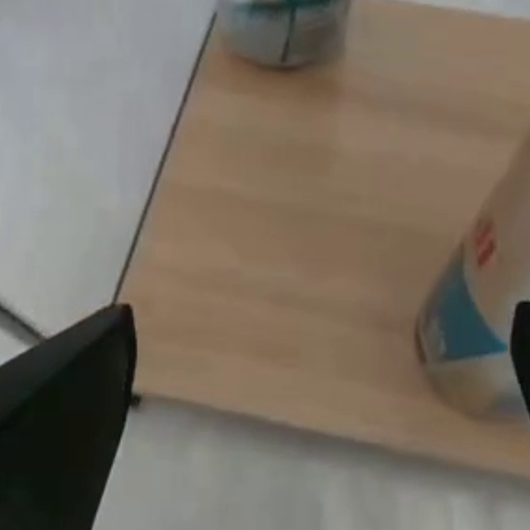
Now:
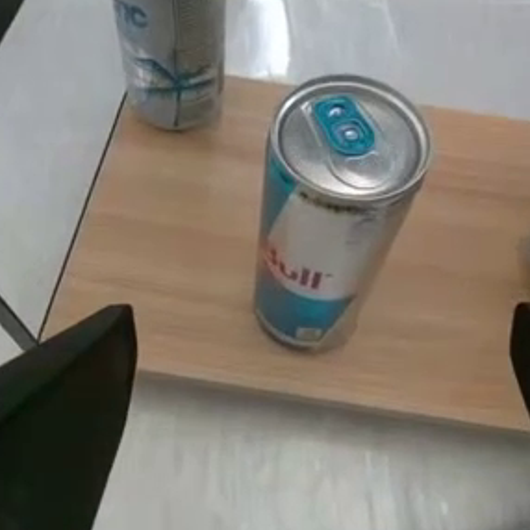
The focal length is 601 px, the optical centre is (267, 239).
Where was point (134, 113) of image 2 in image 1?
[225, 43]
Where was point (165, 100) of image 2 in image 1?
[273, 22]
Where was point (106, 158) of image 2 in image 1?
[188, 106]
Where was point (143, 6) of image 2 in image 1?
out of view
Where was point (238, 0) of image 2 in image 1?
out of view
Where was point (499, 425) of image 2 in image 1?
out of view
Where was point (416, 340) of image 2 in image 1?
out of view
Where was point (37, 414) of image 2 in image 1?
on the gripper
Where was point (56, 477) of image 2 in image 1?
on the gripper
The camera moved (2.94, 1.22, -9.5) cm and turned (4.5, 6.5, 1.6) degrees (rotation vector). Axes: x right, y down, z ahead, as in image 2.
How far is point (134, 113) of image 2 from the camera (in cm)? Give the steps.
In image 1: (225, 43)
Lens distortion: small
With the camera's turn undone = (225, 43) rotated by (-4.5, -6.5, -1.6) degrees = (153, 94)
Disparity in x = 153 - 134 = 19 px
Pixels from centre = 153 - 267 = -114 px
Depth = (focal length × move right - pixels from centre × move ahead) / disparity = (601 × 2.94 - (-114) × (-9.5)) / 19 = (1766.94 - 1083) / 19 = 683.94 / 19 = 36.0 cm
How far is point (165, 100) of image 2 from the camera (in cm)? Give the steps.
In image 1: (273, 22)
Lens distortion: small
With the camera's turn undone = (273, 22) rotated by (-4.5, -6.5, -1.6) degrees = (200, 74)
Disparity in x = 200 - 165 = 35 px
Pixels from centre = 200 - 267 = -67 px
Depth = (focal length × move right - pixels from centre × move ahead) / disparity = (601 × 2.94 - (-67) × (-9.5)) / 35 = (1766.94 - 636.5) / 35 = 1130.44 / 35 = 32.3 cm
